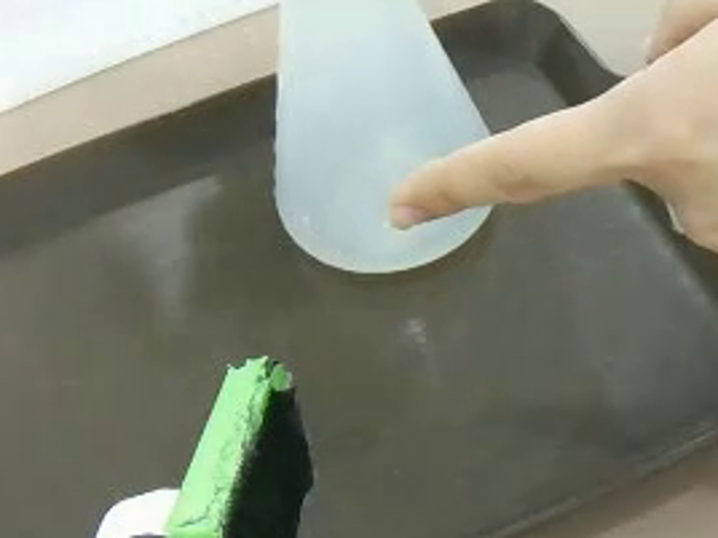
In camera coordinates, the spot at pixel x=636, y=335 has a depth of 38.8 cm.
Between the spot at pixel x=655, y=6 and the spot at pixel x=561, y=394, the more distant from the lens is the spot at pixel x=655, y=6.
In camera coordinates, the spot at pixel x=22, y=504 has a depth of 39.7 cm.
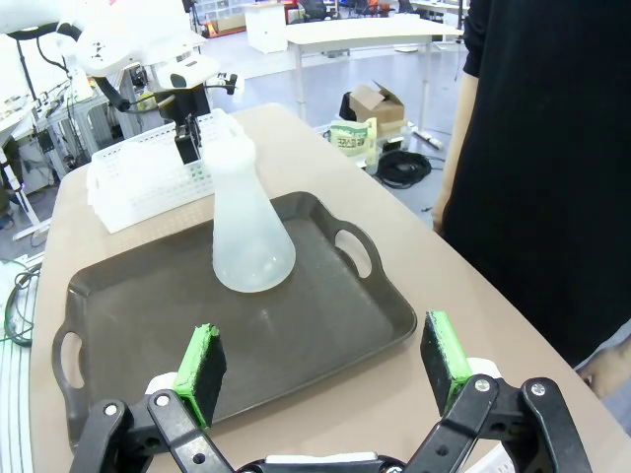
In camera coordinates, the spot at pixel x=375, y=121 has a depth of 195.0 cm.
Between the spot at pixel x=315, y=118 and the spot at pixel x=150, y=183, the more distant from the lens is the spot at pixel x=315, y=118.
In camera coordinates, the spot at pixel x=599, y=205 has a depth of 29.7 cm.
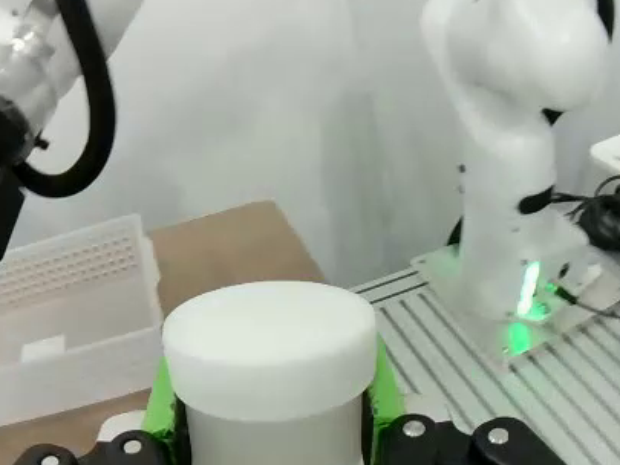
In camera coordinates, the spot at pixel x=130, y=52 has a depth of 107.8 cm.
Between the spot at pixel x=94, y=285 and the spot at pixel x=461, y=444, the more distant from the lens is the spot at pixel x=94, y=285.
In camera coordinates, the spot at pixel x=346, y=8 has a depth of 120.0 cm.
